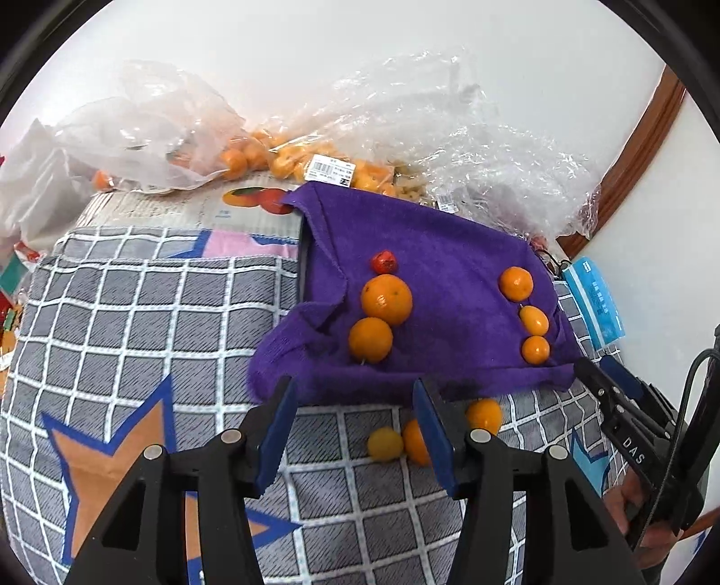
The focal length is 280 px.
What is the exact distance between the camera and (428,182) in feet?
1.027

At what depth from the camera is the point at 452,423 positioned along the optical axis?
0.268 ft

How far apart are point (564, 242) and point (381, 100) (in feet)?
1.999

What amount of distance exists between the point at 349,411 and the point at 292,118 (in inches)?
12.86

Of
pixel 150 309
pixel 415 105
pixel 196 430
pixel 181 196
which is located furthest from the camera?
pixel 415 105

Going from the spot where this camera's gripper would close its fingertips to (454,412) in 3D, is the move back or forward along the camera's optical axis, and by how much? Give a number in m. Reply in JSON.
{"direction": "back", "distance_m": 0.044}

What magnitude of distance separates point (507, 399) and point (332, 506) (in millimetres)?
185

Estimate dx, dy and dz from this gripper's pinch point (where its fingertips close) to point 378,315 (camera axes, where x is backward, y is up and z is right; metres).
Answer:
(-0.078, 0.032, 0.017)

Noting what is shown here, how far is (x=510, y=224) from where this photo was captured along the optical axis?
34.7 cm

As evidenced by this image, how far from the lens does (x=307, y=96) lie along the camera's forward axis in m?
0.266

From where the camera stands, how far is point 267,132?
29.2 cm

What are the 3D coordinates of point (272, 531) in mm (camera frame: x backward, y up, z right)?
(-120, -129, -49)

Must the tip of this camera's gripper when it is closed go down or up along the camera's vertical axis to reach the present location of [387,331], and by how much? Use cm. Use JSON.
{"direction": "up", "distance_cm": 2.1}

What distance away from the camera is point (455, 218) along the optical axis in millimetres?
310

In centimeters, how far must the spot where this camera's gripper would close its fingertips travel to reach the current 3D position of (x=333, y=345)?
5.9

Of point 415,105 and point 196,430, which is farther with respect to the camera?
point 415,105

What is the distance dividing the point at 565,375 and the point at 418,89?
1.220ft

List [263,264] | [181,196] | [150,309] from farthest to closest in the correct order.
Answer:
[181,196]
[263,264]
[150,309]

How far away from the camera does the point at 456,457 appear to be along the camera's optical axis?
0.069 m

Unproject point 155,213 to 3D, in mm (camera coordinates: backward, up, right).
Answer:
(-221, 105, -211)

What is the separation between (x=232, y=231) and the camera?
0.237 meters

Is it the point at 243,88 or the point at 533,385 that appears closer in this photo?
the point at 533,385

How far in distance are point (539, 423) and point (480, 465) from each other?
0.235m

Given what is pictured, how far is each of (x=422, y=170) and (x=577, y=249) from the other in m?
0.550

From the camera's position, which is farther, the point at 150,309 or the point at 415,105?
the point at 415,105

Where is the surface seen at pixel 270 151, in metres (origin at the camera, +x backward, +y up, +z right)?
(-0.295, 0.203, -0.108)

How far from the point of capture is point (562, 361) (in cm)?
25.9
